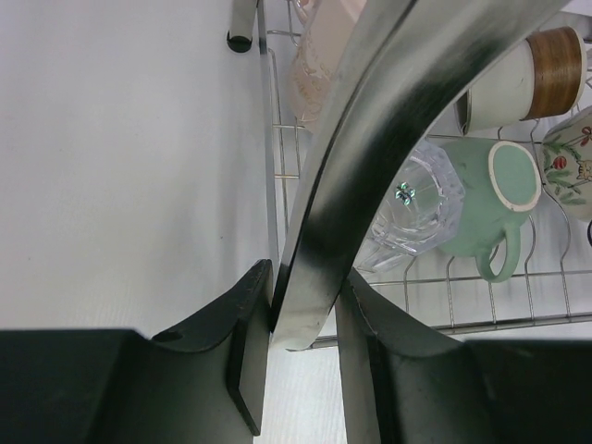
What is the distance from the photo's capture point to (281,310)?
0.124 metres

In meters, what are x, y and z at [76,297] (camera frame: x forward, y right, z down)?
(0.261, -0.164, 0.055)

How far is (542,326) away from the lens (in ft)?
1.131

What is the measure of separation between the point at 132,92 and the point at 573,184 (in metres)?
0.372

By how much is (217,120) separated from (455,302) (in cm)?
27.0

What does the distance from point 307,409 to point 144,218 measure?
19.7 cm

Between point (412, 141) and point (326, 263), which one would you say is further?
point (326, 263)

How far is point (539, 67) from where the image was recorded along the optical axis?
0.270 m

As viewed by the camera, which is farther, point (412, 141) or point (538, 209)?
point (538, 209)

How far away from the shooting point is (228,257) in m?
0.293

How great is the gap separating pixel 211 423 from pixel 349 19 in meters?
0.183

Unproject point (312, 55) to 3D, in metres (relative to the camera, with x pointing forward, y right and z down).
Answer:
(0.207, 0.007, -0.096)

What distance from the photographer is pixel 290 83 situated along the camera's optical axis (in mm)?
240

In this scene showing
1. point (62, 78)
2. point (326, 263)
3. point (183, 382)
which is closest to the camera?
point (183, 382)

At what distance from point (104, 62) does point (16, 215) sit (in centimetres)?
14.3

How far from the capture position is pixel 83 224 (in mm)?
273

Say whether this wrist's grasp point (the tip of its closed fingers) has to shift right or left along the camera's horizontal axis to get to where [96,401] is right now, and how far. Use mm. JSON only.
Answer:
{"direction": "left", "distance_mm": 19}

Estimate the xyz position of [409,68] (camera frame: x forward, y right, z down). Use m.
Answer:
(0.063, 0.019, -0.027)

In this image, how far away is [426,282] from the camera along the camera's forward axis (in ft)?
1.079

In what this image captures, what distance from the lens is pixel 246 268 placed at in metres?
0.294

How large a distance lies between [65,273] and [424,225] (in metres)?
0.252

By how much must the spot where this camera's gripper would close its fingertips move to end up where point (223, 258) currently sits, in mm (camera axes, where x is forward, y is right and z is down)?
(142, -63, 10)

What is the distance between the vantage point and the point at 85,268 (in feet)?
0.874

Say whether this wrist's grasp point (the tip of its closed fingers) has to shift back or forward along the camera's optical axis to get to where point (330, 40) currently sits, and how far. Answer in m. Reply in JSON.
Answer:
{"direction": "forward", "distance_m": 0.042}

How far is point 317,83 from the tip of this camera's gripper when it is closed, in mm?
122

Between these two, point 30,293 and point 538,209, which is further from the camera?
point 538,209

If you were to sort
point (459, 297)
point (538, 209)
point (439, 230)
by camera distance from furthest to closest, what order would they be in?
point (538, 209) → point (459, 297) → point (439, 230)
